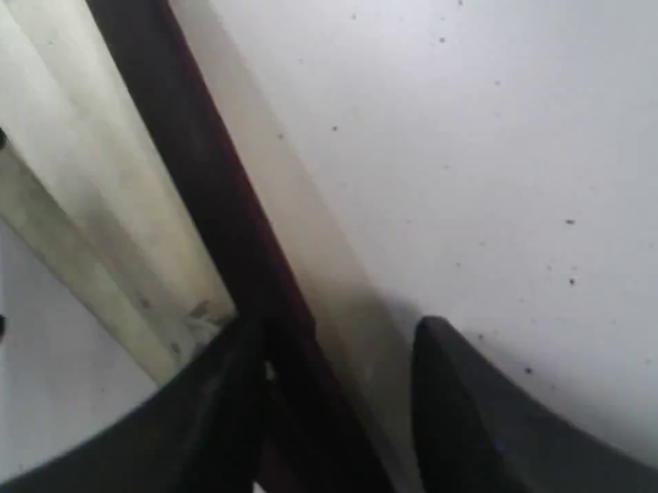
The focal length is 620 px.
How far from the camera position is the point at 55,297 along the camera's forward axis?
0.697 feet

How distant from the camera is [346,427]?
0.128m

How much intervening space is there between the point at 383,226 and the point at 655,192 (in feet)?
0.158

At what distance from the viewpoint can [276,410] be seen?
132 mm

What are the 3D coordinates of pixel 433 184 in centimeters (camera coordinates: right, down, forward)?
(1.9, -1.1, 11.4)

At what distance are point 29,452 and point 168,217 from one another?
15.1 centimetres

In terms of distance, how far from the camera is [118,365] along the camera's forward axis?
195mm

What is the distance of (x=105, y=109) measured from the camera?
136 millimetres

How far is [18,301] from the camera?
0.228 m

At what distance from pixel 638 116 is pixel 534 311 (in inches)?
1.36

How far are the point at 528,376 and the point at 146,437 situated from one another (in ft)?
0.207

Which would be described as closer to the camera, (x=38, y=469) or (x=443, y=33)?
(x=38, y=469)

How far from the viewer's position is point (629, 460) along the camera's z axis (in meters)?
0.069

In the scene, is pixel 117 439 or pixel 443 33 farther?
pixel 443 33

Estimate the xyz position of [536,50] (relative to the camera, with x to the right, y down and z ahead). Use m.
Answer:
(0.034, -0.032, 0.101)

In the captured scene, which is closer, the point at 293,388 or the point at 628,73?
the point at 628,73

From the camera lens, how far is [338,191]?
12.7 cm
